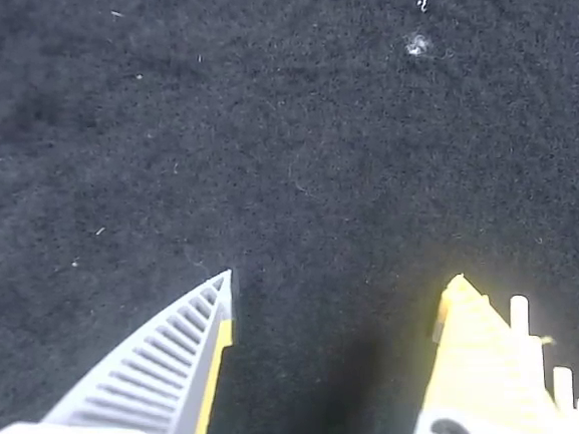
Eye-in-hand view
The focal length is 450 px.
Is the spot at pixel column 57, row 192 nearer to the point the photo was taken from than the spot at pixel column 477, row 98?
Yes.
What is the distance between the spot at pixel column 477, row 33 and the spot at pixel column 208, row 69, measured point to point?
10.6 centimetres.
How far away from the viewer does the spot at pixel column 355, row 172 sit?
16.1 centimetres.
Find the distance between the spot at pixel column 477, row 98 and the spot at pixel column 271, row 149.
8.5 centimetres.
Camera-to-spot at pixel column 477, row 33 range?
17.7 centimetres.
In three-dimensional space, how far apart are the spot at pixel column 355, row 172 and the spot at pixel column 222, row 193?
4.8 centimetres.
how far away is the spot at pixel column 222, row 193 from the camera in this shot
14.8 centimetres.
How far away from the viewer does the spot at pixel column 208, row 69 sit?
14.9 centimetres.
